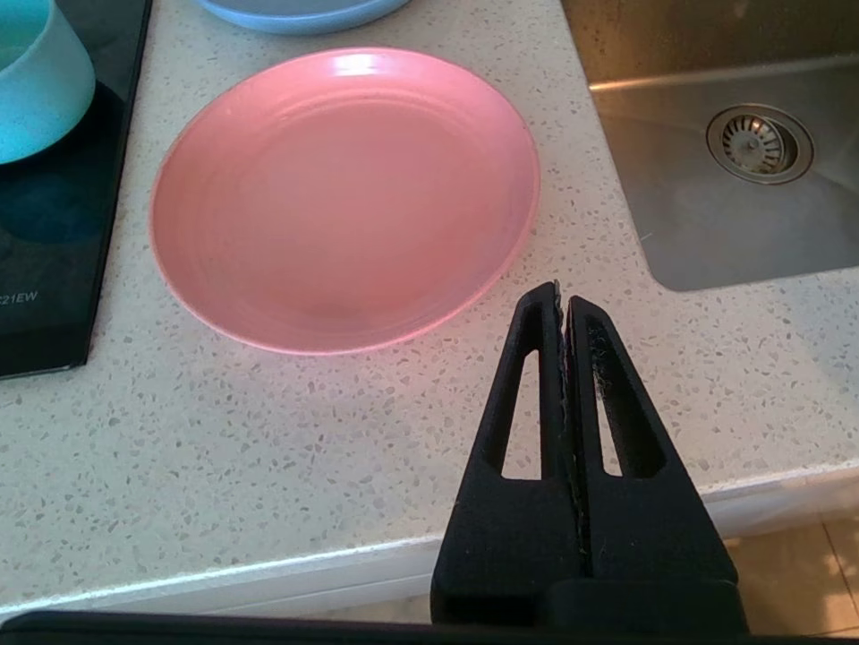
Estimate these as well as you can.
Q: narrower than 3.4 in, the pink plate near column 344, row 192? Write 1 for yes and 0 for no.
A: 0
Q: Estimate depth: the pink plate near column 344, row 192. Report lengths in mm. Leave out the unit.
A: 329
